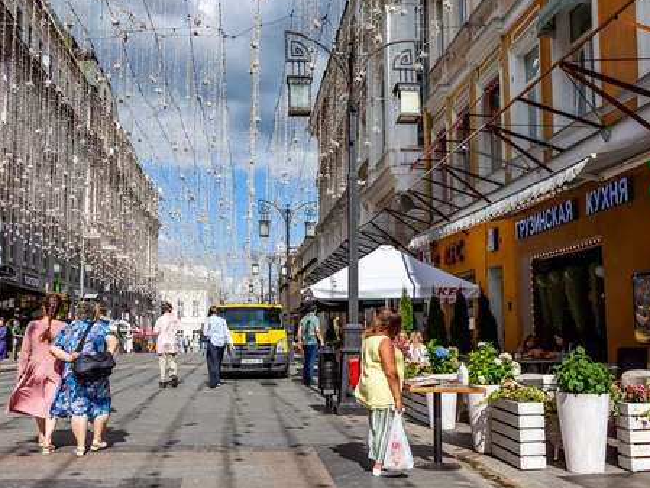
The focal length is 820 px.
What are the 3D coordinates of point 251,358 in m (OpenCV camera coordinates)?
(-1.95, 3.02, 21.59)

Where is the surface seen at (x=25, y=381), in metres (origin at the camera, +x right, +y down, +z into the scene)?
(-3.25, 1.49, 8.84)

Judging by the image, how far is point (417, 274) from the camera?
15987mm

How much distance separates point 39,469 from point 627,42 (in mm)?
10750

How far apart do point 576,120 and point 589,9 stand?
2880 mm

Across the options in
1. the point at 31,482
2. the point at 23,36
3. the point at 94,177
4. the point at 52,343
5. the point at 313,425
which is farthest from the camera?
the point at 94,177

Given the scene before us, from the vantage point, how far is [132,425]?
37.3 feet

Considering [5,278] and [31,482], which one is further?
[5,278]

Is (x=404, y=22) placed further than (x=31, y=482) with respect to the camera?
Yes

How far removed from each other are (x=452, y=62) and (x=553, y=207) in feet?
26.7

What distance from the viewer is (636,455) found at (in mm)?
7467

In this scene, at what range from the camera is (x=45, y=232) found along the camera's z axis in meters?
46.2

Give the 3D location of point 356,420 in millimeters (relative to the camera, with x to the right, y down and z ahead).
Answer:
(464, 2574, 11952)

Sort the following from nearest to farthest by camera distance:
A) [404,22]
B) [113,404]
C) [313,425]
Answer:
[313,425], [113,404], [404,22]

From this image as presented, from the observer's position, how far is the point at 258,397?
16082 millimetres

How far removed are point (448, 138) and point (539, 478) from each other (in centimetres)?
1600

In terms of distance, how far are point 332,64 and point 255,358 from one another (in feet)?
54.0

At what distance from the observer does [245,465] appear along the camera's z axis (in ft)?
26.1

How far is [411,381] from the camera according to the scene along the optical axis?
8.58m

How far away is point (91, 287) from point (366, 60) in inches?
1739

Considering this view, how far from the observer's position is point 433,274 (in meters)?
16.3

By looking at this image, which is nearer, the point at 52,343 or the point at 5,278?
the point at 52,343

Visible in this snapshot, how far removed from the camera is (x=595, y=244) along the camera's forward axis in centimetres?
1490
